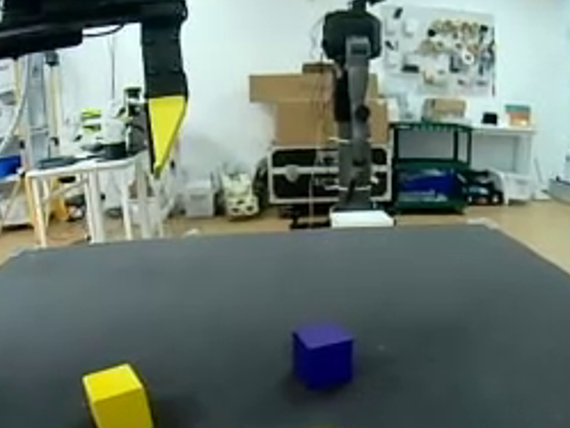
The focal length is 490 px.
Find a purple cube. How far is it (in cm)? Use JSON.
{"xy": [321, 346], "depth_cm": 29.2}
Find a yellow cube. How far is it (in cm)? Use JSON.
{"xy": [117, 401], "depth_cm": 24.6}
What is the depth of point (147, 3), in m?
0.215
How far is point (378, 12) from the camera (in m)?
3.895
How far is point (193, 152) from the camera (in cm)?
407.6
